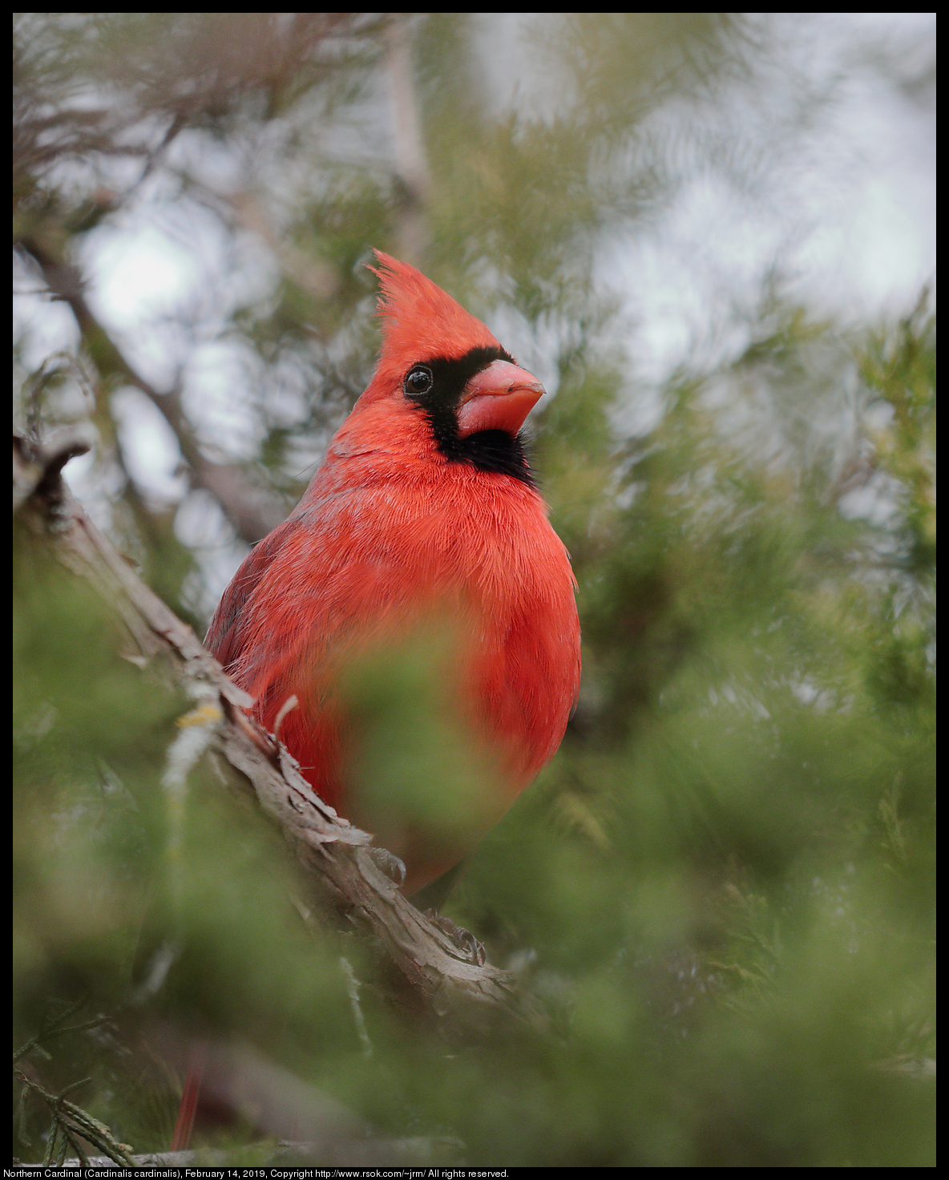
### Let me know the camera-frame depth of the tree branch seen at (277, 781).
From the lens, the tree branch seen at (277, 781) is about 27.9 centimetres away.

